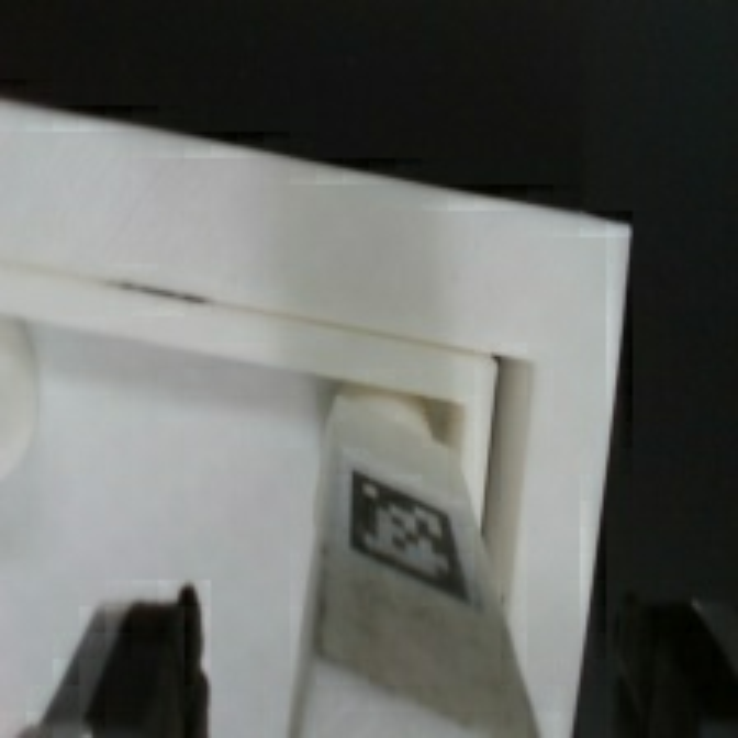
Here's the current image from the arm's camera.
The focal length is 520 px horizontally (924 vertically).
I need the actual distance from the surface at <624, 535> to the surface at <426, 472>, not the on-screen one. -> Straight line: 8.2 cm.
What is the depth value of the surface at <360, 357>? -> 12.3 cm.
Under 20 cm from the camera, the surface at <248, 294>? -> Yes
